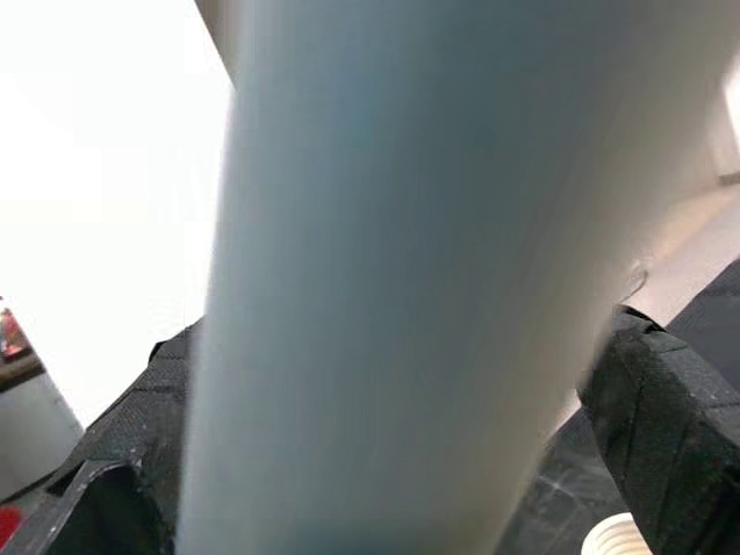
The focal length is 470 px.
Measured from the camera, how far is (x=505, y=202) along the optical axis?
4.8 centimetres

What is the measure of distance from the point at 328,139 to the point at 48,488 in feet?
0.184

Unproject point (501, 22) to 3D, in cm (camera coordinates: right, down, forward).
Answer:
(1.3, -2.5, 4.6)

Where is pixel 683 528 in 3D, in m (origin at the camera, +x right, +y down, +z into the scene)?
(0.045, 0.036, 0.068)

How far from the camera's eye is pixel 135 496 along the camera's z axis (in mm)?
63

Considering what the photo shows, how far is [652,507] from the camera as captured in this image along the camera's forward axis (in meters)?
0.074

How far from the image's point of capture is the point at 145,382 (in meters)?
0.072

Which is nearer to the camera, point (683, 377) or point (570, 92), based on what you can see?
point (570, 92)

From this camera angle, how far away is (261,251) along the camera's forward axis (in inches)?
2.12

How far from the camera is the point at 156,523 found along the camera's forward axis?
65mm

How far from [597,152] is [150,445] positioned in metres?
0.066

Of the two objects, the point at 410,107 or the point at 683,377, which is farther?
the point at 683,377

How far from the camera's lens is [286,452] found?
0.059 m

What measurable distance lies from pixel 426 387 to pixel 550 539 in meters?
0.306

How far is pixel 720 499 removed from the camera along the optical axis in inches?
2.49

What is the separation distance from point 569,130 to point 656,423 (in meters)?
0.048

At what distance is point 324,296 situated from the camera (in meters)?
0.052

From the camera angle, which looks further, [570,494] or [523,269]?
[570,494]

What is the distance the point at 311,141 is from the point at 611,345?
0.199 ft

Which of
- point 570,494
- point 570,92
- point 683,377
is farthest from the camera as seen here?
point 570,494

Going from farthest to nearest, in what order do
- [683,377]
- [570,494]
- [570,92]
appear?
[570,494], [683,377], [570,92]

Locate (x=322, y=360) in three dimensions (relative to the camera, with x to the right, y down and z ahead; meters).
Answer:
(-0.005, 0.009, 0.054)

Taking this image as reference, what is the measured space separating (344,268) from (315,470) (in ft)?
0.087
